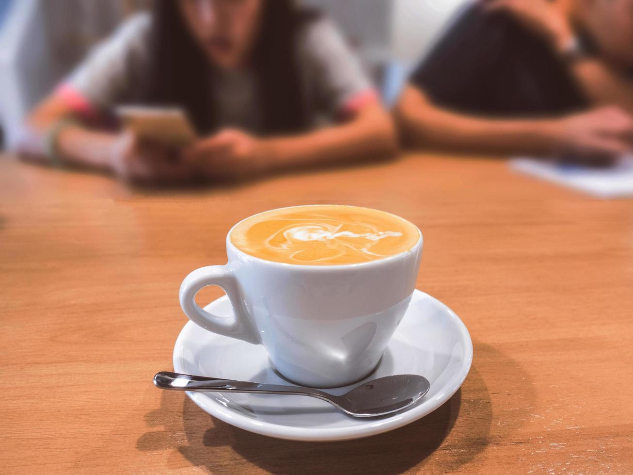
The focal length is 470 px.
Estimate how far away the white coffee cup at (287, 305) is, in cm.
32.2
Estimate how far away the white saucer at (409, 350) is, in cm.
33.5
